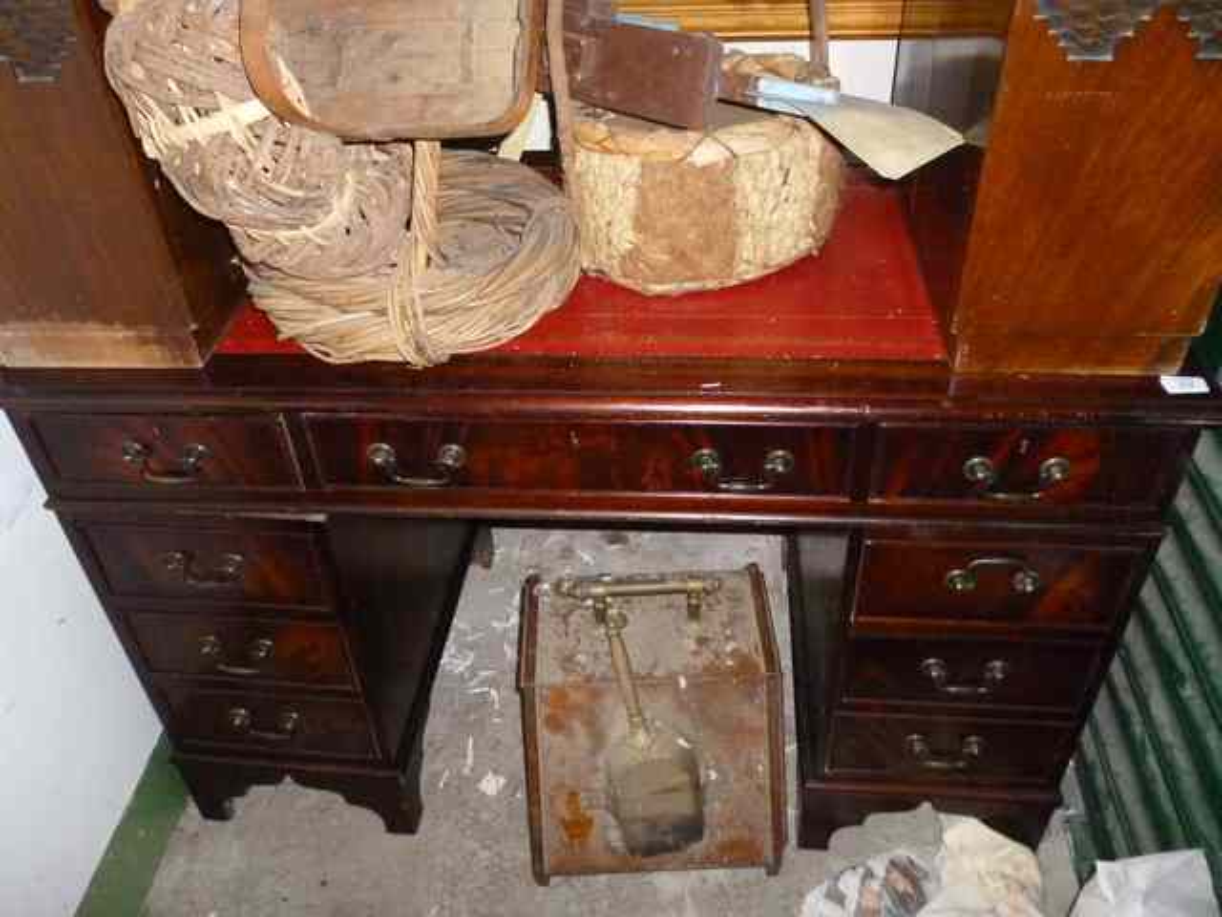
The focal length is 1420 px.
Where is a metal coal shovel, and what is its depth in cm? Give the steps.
Pixel: (648, 744)
Edges: (627, 579), (663, 853)
Span in pixels = √((663 - 627)² + (853 - 579)²) = 276 px
Real span ≈ 37.6 cm
Distance = focal length · real span / span in pixels = 1420 · 37.6 / 276 = 193.4 cm
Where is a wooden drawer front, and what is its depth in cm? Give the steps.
Pixel: (581, 457)
Edges: (314, 449), (848, 461)
Span in pixels = √((848 - 314)² + (461 - 449)²) = 534 px
Real span ≈ 59.4 cm
Distance = focal length · real span / span in pixels = 1420 · 59.4 / 534 = 158.0 cm
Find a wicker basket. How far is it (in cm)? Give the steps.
Pixel: (701, 199)
Edges: (579, 205), (839, 190)
Span in pixels = √((839 - 579)² + (205 - 190)²) = 260 px
Real span ≈ 28.1 cm
Distance = focal length · real span / span in pixels = 1420 · 28.1 / 260 = 153.5 cm
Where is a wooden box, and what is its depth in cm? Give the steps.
Pixel: (674, 696)
Edges: (617, 872), (690, 574)
Span in pixels = √((690 - 617)² + (872 - 574)²) = 307 px
Real span ≈ 42.2 cm
Distance = focal length · real span / span in pixels = 1420 · 42.2 / 307 = 195.2 cm
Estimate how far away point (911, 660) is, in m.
1.741
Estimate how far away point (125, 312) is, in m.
1.556
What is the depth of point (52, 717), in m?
1.831
